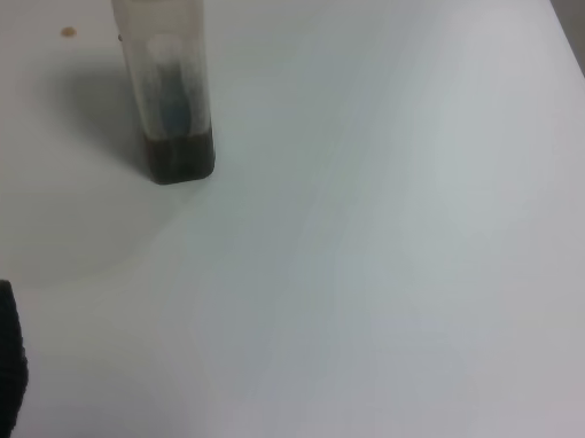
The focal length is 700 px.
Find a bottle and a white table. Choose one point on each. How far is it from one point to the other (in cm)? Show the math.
Bottle: pixel (160, 48), depth ~ 32.4 cm
White table: pixel (413, 176), depth ~ 42.8 cm
Offset in the image plane ~ 14.7 cm
Depth offset = 42.8 - 32.4 = 10.4 cm
Total distance = sqrt(offset in the image plane**2 + depth offset**2) = sqrt(14.7**2 + 10.4**2) = 18.0 cm
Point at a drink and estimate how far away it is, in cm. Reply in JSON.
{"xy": [178, 156], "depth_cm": 38.8}
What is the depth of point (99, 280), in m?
0.367
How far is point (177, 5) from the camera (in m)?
0.311
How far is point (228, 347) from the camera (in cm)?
35.0
